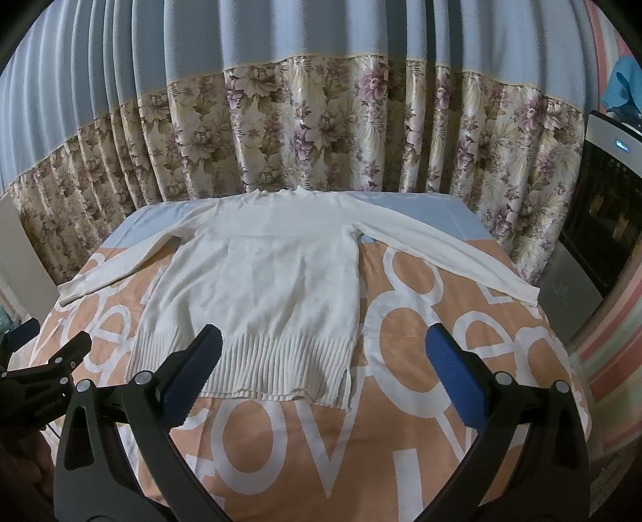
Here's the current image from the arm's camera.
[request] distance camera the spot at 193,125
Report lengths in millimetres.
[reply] 669
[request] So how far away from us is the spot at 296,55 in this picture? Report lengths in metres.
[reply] 0.523
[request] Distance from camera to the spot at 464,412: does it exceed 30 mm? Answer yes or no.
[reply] Yes.
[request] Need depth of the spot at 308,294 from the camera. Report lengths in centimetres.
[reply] 36.0
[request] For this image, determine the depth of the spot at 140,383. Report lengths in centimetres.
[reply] 5.7
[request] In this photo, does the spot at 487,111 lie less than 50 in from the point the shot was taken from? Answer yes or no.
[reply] Yes.
